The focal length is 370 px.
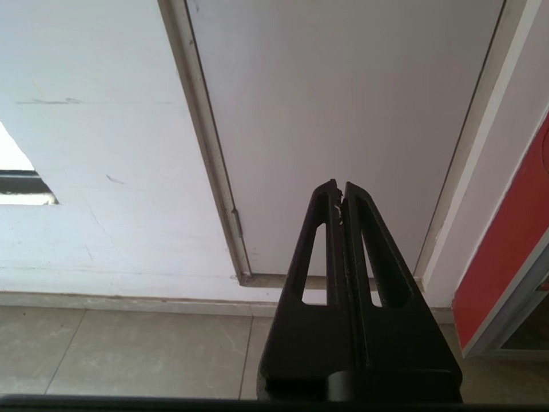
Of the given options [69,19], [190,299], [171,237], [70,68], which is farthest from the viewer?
[190,299]

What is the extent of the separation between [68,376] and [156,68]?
104.3 cm

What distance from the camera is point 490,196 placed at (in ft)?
2.584

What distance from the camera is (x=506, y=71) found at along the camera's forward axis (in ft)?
1.997

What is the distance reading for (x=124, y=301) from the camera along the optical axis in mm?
1320

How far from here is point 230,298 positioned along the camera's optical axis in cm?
124.0

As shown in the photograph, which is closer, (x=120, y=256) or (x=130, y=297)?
(x=120, y=256)

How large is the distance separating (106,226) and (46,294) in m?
0.530

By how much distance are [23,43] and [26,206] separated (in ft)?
1.585

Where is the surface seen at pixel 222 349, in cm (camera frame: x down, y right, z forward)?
(46.2, -16.2, 121.3)

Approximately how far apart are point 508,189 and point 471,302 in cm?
34.2

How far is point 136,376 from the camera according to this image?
1.198 metres

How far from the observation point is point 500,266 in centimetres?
77.9

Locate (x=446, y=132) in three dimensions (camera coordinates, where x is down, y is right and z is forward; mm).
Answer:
(-149, 350, 732)

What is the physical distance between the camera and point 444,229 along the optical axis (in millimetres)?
905

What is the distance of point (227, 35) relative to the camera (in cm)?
66.8

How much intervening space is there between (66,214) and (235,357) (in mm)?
645

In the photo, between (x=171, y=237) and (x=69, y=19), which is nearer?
(x=69, y=19)

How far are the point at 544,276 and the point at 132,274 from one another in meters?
1.104

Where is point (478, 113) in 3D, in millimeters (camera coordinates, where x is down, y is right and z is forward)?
(-178, 394, 688)

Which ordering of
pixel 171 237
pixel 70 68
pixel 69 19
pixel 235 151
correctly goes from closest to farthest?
pixel 69 19 < pixel 70 68 < pixel 235 151 < pixel 171 237

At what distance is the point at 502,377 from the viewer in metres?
1.044
